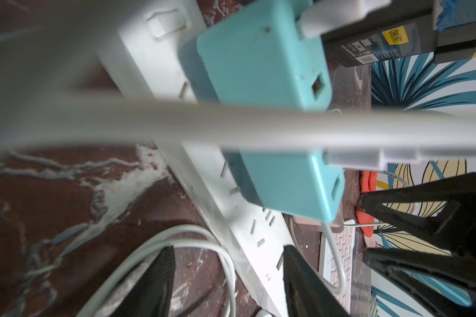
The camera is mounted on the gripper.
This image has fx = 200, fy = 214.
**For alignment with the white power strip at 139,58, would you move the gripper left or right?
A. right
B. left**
B

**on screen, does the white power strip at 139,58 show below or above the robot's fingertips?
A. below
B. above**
B

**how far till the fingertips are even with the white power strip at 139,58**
1.4 centimeters.

